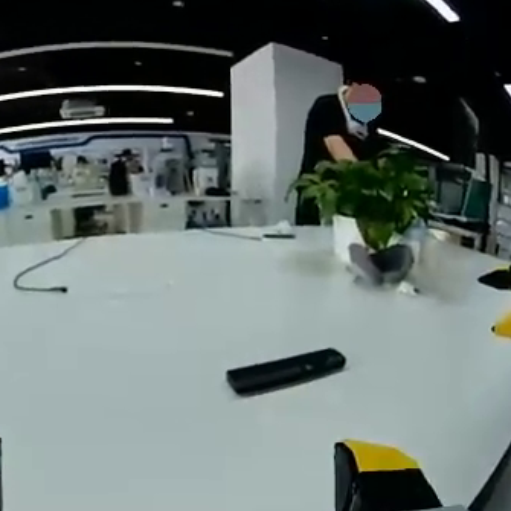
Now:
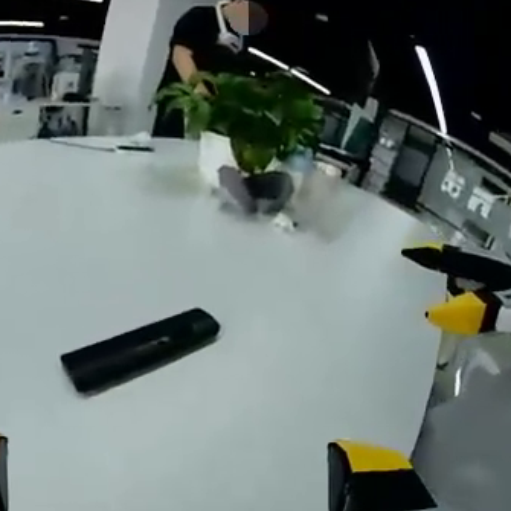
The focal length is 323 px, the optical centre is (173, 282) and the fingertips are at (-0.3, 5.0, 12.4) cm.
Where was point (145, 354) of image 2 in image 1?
[289, 375]
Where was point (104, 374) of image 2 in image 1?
[258, 385]
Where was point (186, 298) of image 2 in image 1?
[322, 342]
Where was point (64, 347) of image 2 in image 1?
[229, 365]
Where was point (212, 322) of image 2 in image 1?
[341, 357]
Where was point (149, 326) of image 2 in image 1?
[294, 357]
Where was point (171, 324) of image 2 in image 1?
[311, 357]
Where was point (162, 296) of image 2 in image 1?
[303, 340]
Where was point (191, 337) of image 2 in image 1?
[324, 367]
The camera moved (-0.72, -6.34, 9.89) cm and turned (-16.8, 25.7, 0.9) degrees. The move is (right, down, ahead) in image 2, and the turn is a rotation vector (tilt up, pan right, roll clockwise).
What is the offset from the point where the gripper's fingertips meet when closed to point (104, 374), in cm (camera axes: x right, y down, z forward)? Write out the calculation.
Same point in image 1: (258, 385)
Lens distortion: small
With the camera's turn undone = (258, 385) rotated by (16.8, -25.7, -0.9) degrees = (110, 285)
Disparity in y = 285 - 374 = -89 px
Pixels from centre = 285 - 282 = 3 px
Depth = (focal length * move down - pixels from centre * move ahead) / disparity = (323 * (-6.34) - 3 * 9.89) / (-89) = (-2047.82 - 29.67) / (-89) = -2077.49 / (-89) = 23.3 cm
Right of the camera: about -5.2 cm
Down from the camera: about 7.0 cm
From the fingertips = (right, down, depth) - fingertips = (-5.2, 7.0, 23.3) - (-0.3, 5.0, 12.4) = (-4.9, 2.0, 10.9) cm
Between the fingers? no
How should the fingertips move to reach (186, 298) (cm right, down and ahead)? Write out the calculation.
Same point in image 1: (322, 342)
Lens distortion: too large to triangulate
Estimated depth: about 36.0 cm
Right of the camera = (x - centre x) * depth / focal length = (186 - 173) * 36.0 / 323 = 1.4 cm
Down from the camera = (y - centre y) * depth / focal length = (298 - 282) * 36.0 / 323 = 1.8 cm
From the fingertips = (right, down, depth) - fingertips = (1.4, 1.8, 36.0) - (-0.3, 5.0, 12.4) = (1.7, -3.2, 23.6) cm
Between the fingers? no
